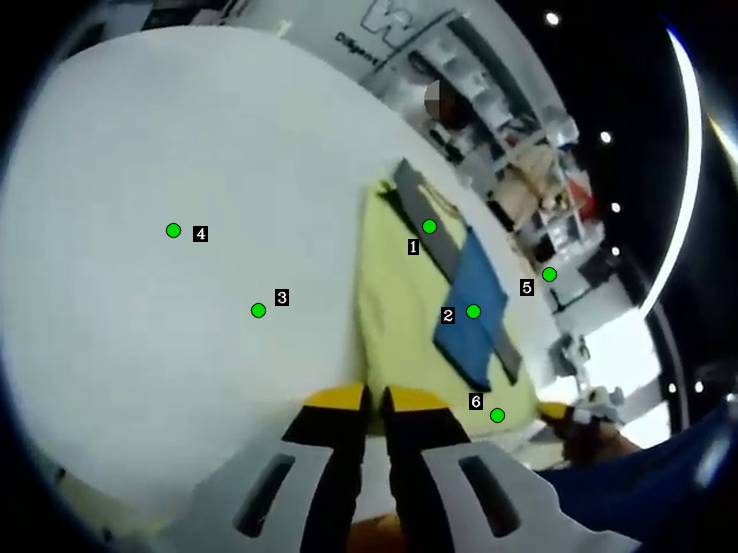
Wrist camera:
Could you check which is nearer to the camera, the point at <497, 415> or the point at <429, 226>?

point at <497, 415>

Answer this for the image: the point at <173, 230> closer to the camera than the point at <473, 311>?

yes

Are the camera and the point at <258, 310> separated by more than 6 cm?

yes

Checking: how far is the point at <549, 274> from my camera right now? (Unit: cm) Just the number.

411

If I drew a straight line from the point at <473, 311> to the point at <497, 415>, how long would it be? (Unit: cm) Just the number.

13

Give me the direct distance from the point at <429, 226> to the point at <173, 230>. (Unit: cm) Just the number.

29

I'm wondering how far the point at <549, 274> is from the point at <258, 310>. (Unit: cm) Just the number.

539

